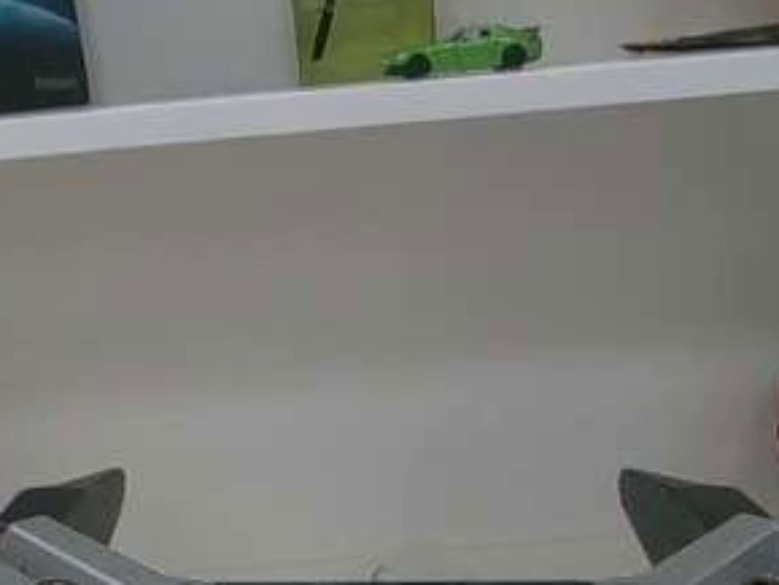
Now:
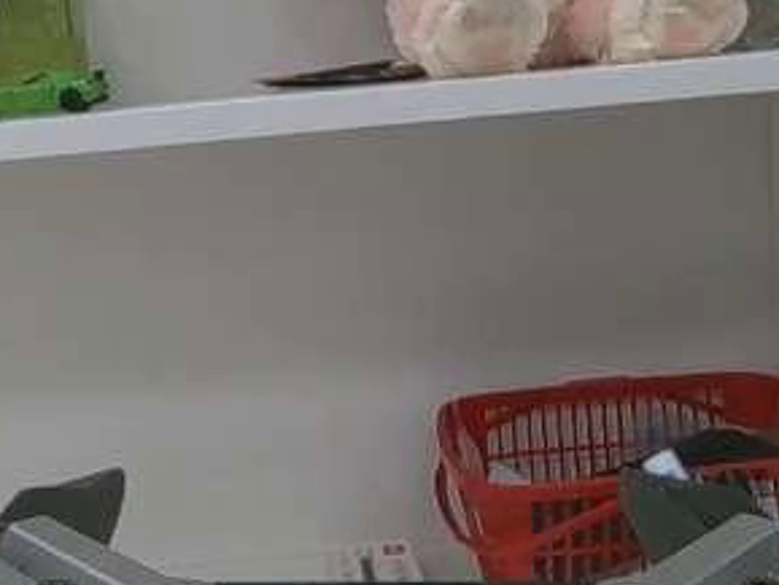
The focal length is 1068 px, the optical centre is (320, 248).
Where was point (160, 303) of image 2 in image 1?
[489, 275]
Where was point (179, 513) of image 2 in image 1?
[496, 491]
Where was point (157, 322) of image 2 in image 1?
[485, 295]
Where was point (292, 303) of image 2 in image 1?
[624, 275]
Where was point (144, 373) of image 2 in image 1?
[468, 347]
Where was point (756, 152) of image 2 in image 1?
out of view
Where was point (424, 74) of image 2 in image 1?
out of view
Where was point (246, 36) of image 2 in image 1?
[590, 1]
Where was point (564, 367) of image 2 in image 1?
out of view
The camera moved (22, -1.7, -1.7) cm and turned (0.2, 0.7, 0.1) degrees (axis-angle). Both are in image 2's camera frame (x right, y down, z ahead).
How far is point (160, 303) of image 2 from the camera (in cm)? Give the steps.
Match in image 1: (489, 275)
Lens distortion: small
Corrected for the turn = (489, 275) rotated by (-0.2, -0.7, -0.1) degrees = (476, 278)
Shift in x = 476 - 160 = 316 px
Pixels from centre = 476 - 320 = 156 px
Depth = (focal length * move right - pixels from centre * move ahead) / shift = (1068 * 22 - 156 * (-1.7)) / 316 = (23496 - (-265.2)) / 316 = 23761.2 / 316 = 75.2 cm
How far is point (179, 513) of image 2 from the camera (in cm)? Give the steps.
Match in image 1: (496, 491)
Lens distortion: small
Corrected for the turn = (496, 491) rotated by (-0.2, -0.7, -0.1) degrees = (483, 494)
Shift in x = 483 - 179 = 304 px
Pixels from centre = 483 - 320 = 163 px
Depth = (focal length * move right - pixels from centre * move ahead) / shift = (1068 * 22 - 163 * (-1.7)) / 304 = (23496 - (-277.1)) / 304 = 23773.1 / 304 = 78.2 cm
